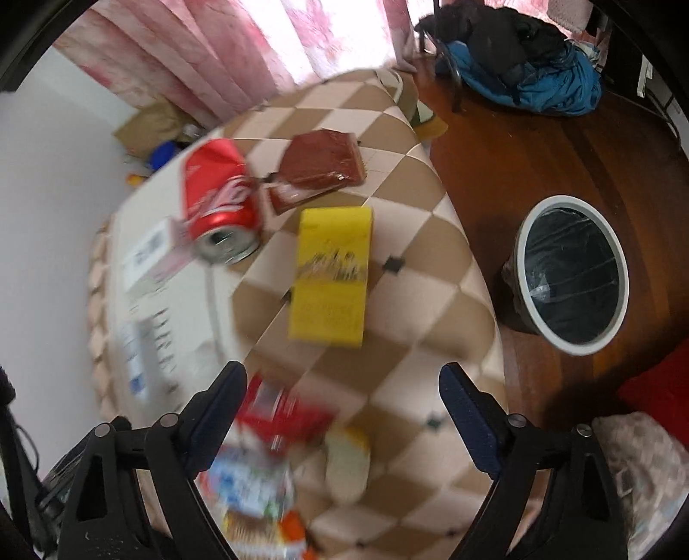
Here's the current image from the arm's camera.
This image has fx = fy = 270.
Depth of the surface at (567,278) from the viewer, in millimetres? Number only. 422
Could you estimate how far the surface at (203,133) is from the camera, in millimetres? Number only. 685
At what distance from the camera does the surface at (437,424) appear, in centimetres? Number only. 16.5
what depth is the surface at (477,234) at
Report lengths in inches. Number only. 22.8
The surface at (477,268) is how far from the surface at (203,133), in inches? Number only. 36.1
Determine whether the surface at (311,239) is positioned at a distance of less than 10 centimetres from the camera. Nope.
